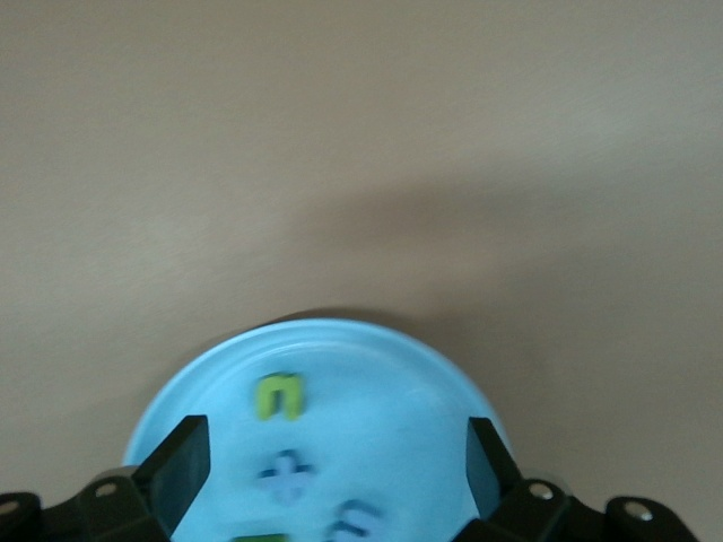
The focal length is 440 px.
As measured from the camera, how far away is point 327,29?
0.737 ft

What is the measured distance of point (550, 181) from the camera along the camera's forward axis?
0.783 feet

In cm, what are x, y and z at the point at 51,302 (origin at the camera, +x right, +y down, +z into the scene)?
(-16.7, 1.4, 23.1)

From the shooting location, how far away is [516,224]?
0.24m

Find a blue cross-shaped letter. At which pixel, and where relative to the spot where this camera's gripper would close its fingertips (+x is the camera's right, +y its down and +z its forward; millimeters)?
[288,477], offset (-31, 48, 74)

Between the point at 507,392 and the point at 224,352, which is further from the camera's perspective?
the point at 507,392

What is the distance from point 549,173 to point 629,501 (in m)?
0.18

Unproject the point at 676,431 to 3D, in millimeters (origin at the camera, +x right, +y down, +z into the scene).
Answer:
(185, 93, 258)

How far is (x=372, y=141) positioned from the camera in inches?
9.11

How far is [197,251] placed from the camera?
232mm

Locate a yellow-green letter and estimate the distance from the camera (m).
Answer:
[279,382], 0.229 m

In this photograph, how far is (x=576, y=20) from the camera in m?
0.23

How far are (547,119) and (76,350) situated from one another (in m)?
0.28

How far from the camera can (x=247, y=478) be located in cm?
24.0

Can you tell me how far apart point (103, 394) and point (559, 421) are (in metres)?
0.26

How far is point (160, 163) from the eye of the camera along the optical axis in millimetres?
226

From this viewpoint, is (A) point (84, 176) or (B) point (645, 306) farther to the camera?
(B) point (645, 306)

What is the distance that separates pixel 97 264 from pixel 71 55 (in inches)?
4.17

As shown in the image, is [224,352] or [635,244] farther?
[635,244]
